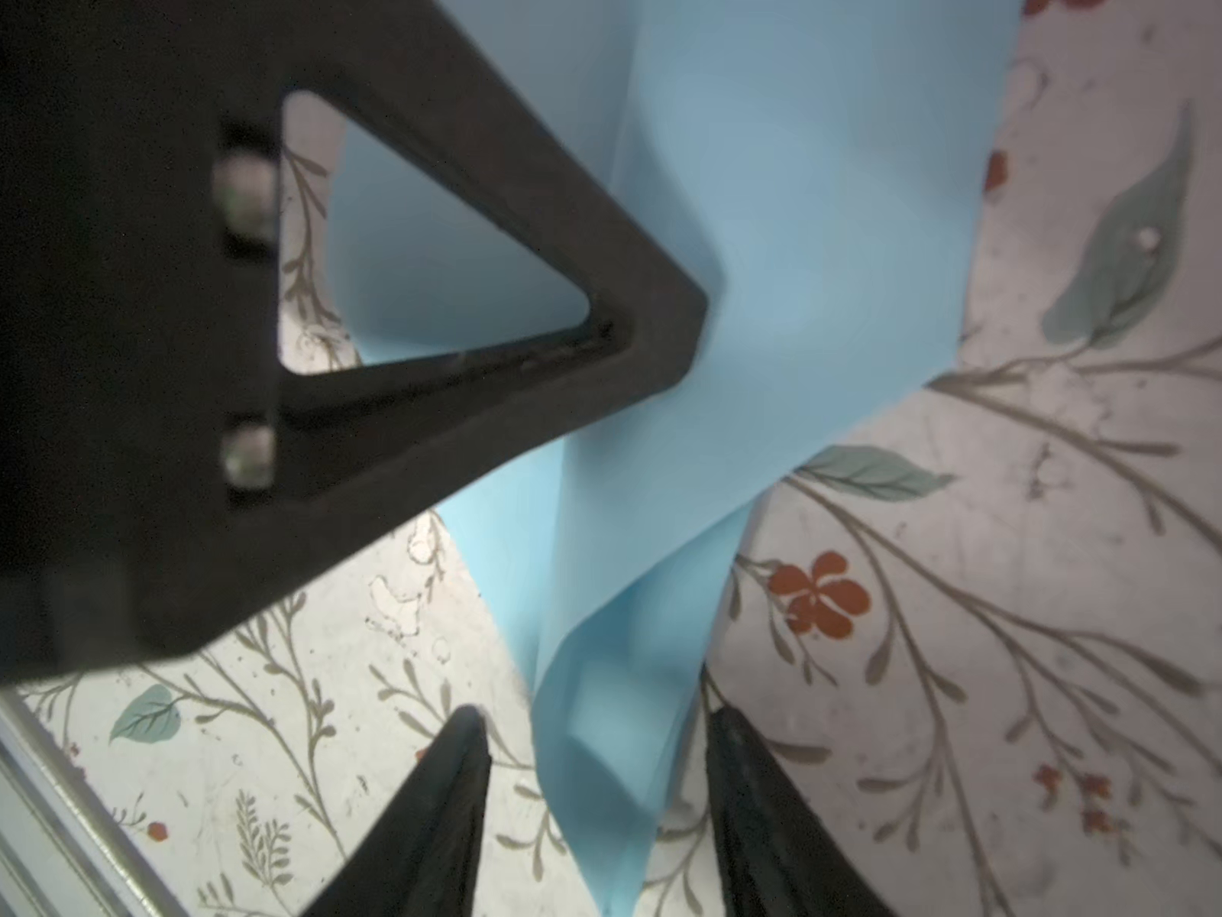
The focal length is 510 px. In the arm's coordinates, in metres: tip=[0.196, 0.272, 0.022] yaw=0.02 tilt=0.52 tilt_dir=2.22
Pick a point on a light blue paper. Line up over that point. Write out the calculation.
Light blue paper: at (783, 131)
Where the gripper would land: (606, 718)
Gap right in the image ≈ 0.032 m
Gap up in the image ≈ 0.099 m
Image right, in the arm's axes = (cos(yaw), sin(yaw)) = (cos(0.02), sin(0.02)) = (1.000, 0.020)
Image up, in the arm's axes = (-sin(yaw), cos(yaw)) = (-0.020, 1.000)
Move = gap right × image right + gap up × image up = 0.032 × (1.000, 0.020) + 0.099 × (-0.020, 1.000) = (0.030, 0.100) m
Target = tip + move = (0.196, 0.272) + (0.030, 0.100) = (0.226, 0.372) m
Distance to move = √(0.030² + 0.100²) = 0.104 m
Lined up already (within 0.02 m)? 0.104 ≥ 0.02, so no
